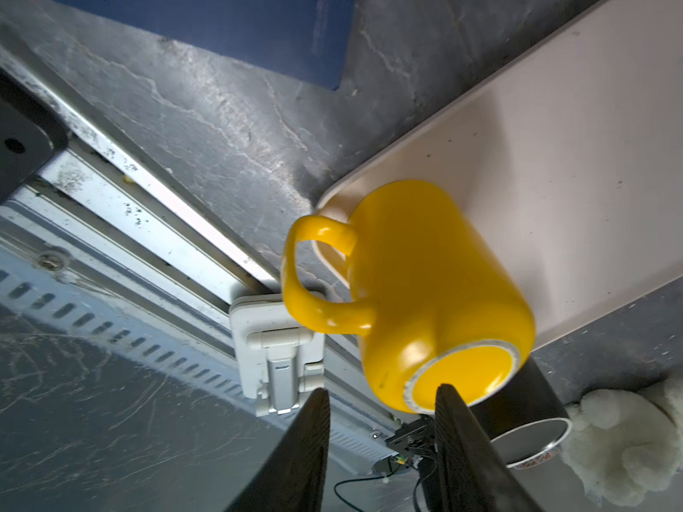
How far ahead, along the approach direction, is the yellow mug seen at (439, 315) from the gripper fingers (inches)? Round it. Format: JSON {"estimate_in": 1}
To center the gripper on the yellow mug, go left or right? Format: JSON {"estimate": "right"}
